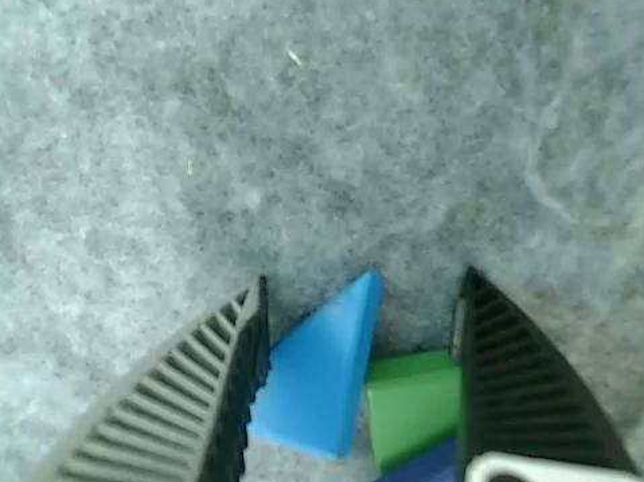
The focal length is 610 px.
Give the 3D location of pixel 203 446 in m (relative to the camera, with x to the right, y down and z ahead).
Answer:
(-0.016, 0.027, 0.082)

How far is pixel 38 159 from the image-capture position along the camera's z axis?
108 millimetres

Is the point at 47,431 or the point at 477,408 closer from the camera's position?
the point at 477,408

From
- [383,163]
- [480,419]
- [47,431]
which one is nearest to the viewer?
[480,419]

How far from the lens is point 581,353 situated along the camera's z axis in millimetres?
120

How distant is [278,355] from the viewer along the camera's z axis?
119mm

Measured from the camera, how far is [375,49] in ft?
0.331

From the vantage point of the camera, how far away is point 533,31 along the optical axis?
0.327 ft

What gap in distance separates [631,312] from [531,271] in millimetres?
22

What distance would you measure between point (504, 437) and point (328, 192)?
1.97 inches

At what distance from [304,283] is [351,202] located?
0.061ft

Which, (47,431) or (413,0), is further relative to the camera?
(47,431)

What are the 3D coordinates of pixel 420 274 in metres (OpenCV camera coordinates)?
(0.019, 0.006, 0.115)

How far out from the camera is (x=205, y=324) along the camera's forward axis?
0.104 metres

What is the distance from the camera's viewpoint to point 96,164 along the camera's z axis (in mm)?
108

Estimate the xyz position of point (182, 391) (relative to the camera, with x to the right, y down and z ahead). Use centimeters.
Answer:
(-2.1, 2.3, 9.2)

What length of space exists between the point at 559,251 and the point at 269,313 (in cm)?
5.6

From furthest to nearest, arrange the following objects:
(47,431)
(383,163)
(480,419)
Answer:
(47,431)
(383,163)
(480,419)

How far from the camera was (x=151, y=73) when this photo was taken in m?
0.103

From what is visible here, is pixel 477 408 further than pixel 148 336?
No

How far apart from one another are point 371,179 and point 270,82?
24mm

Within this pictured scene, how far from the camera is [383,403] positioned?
11.3 centimetres

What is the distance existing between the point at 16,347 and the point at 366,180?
0.076m
